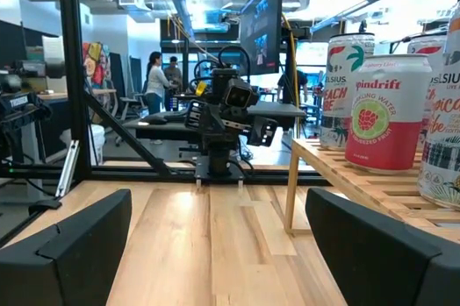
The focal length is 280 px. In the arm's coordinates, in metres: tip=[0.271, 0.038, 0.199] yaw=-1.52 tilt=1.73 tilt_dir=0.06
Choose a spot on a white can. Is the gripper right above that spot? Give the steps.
White can: pixel (448, 182)
Going straight down, the gripper lands: below the image
Error right in the image ≈ 0.183 m
Error up in the image ≈ 0.102 m
Image right, in the arm's axes = (cos(yaw), sin(yaw)) = (cos(-1.52), sin(-1.52)) = (0.051, -0.999)
Image up, in the arm's axes = (-sin(yaw), cos(yaw)) = (0.999, 0.051)
Move = error right · image right + error up · image up = 0.183 · (0.051, -0.999) + 0.102 · (0.999, 0.051) = (0.111, -0.178) m
New position = tip + move = (0.271, 0.038) + (0.111, -0.178) = (0.382, -0.140) m
Distance to move = √(0.111² + (-0.178)²) = 0.210 m
Lined up (within 0.02 m)? 0.210 ≥ 0.02, so no
